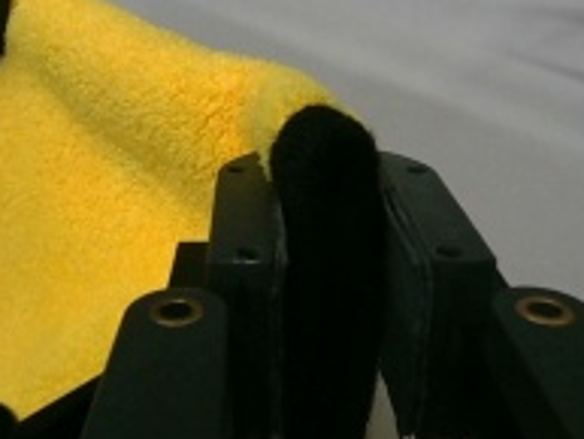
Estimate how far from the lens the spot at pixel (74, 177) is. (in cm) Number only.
14.7
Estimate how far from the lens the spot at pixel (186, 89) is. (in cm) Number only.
11.6
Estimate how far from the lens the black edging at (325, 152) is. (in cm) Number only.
8.9
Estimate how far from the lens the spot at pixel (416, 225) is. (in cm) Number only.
8.1
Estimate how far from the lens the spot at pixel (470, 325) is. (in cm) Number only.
7.5
